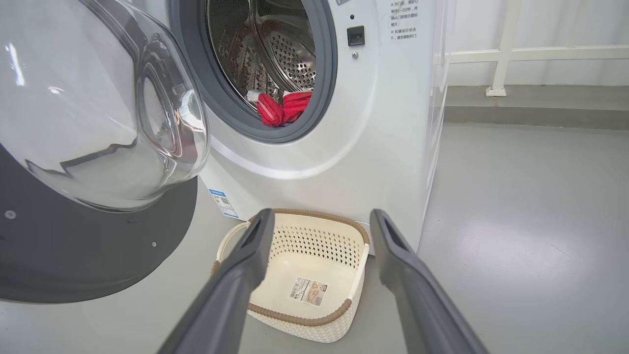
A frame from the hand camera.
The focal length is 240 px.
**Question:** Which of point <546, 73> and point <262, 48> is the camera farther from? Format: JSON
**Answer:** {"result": "point <546, 73>"}

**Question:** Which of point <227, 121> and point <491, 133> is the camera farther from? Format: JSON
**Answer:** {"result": "point <491, 133>"}

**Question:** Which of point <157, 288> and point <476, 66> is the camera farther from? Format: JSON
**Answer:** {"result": "point <476, 66>"}

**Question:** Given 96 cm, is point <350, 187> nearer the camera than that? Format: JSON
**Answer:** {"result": true}

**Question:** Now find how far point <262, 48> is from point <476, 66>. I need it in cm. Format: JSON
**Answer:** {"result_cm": 83.5}

